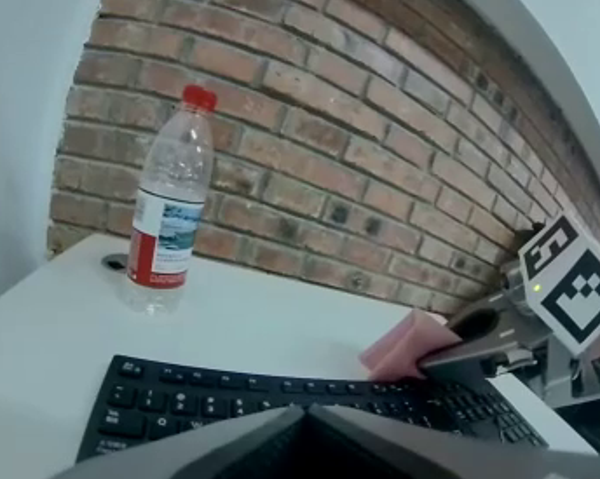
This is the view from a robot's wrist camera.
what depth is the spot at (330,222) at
49.9 centimeters.
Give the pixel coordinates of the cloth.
(400,345)
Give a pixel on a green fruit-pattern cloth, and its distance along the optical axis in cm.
I'd need a view that shows the green fruit-pattern cloth, and this one doesn't.
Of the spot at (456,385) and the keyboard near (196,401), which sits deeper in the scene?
The spot at (456,385), it's more distant.
